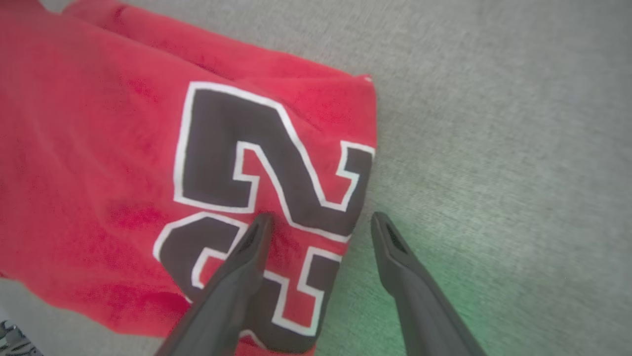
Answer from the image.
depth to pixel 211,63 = 5 in
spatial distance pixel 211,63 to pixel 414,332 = 6 in
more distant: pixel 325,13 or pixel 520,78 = Pixel 325,13
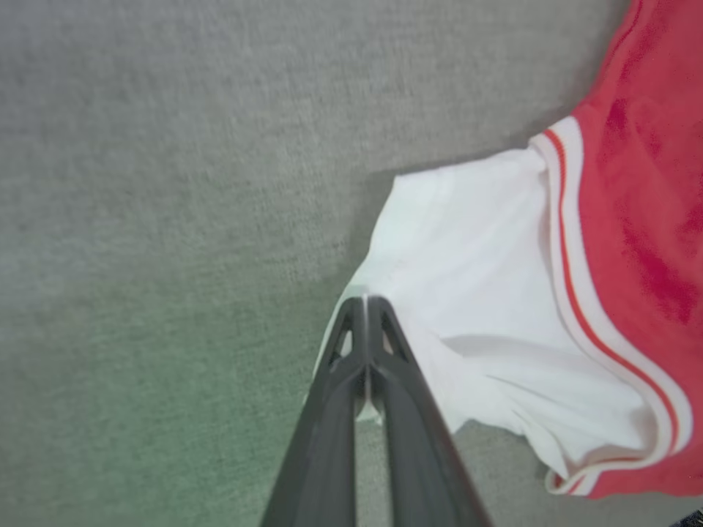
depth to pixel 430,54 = 5 in
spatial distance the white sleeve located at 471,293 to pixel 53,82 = 6 in
